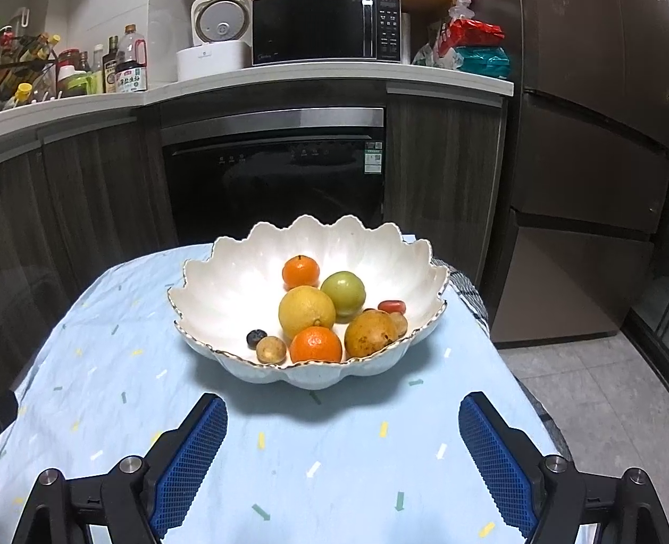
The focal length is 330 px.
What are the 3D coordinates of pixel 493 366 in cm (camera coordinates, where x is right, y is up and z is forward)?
(15.2, -8.8, 27.8)

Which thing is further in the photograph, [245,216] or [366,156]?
[245,216]

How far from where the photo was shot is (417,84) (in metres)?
0.703

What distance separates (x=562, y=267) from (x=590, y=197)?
23.5cm

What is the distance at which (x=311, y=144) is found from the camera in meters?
0.783

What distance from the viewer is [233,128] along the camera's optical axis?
0.751 metres

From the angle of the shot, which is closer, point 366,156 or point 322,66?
point 322,66

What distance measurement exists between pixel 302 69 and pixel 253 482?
2.572ft

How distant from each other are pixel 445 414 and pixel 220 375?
0.209 m

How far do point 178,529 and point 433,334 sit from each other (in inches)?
11.63

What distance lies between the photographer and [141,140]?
2.359 feet

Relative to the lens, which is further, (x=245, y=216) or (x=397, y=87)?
(x=245, y=216)

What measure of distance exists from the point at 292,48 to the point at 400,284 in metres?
0.827

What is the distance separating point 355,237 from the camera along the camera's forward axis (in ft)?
1.448

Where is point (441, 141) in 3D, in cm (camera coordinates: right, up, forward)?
(27.5, 34.7, 77.8)

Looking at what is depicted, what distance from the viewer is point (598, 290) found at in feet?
2.833

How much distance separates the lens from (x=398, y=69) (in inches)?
26.21

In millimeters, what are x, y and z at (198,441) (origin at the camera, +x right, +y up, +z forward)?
(-41, -49, 81)

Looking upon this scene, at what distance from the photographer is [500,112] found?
72.9cm

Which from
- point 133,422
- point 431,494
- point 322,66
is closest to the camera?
point 431,494

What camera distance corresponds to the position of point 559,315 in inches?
35.88

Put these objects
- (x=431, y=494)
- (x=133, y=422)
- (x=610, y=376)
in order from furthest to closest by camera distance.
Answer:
(x=610, y=376)
(x=133, y=422)
(x=431, y=494)

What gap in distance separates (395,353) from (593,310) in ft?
3.667
